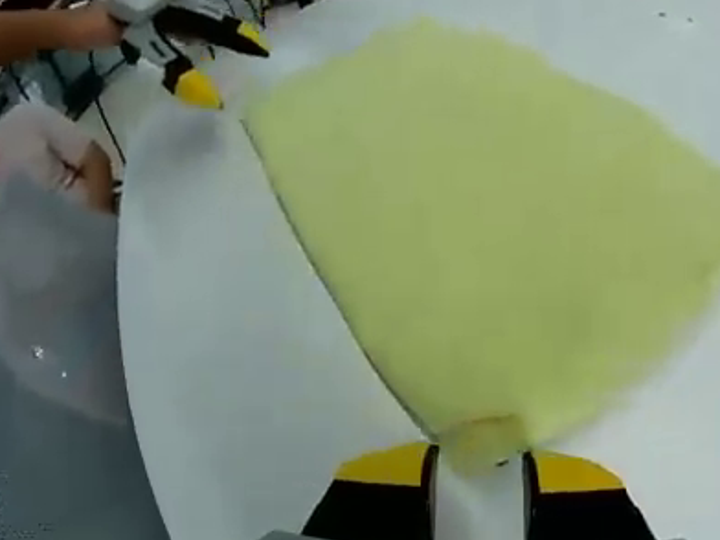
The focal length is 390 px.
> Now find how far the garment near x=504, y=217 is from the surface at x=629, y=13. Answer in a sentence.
As the crow flies, the surface at x=629, y=13 to the garment near x=504, y=217 is 13.0 inches.
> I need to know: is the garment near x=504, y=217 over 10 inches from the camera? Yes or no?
no
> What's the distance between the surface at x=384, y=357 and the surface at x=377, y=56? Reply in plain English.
Straight-line distance, the surface at x=384, y=357 to the surface at x=377, y=56: 11.2 inches.
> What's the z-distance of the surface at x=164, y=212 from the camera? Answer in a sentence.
The surface at x=164, y=212 has a depth from the camera of 12.4 inches.
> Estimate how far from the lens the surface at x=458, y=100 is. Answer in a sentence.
From the lens, the surface at x=458, y=100 is about 9.8 inches away.
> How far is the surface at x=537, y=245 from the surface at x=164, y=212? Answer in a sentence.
The surface at x=537, y=245 and the surface at x=164, y=212 are 11.8 inches apart.
